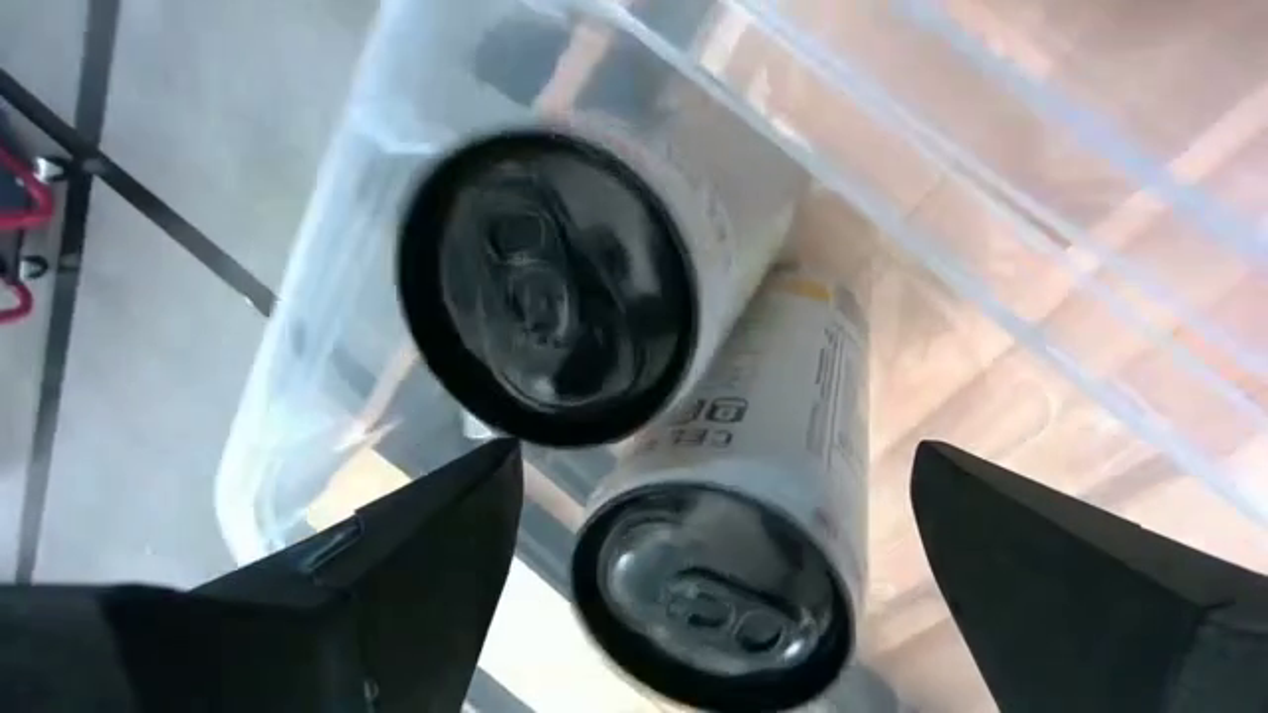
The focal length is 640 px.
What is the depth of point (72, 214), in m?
1.391
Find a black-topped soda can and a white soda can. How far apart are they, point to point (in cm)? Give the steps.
Black-topped soda can: pixel (579, 270), depth ≈ 11.1 cm
White soda can: pixel (720, 557), depth ≈ 11.6 cm
Difference across the image ≈ 5.7 cm
Depth difference = 11.6 - 11.1 = 0.5 cm
Total distance = √(difference across the image² + depth difference²) = √(5.7² + 0.5²) = 5.7 cm
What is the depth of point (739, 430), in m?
0.126
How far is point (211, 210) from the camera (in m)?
1.267
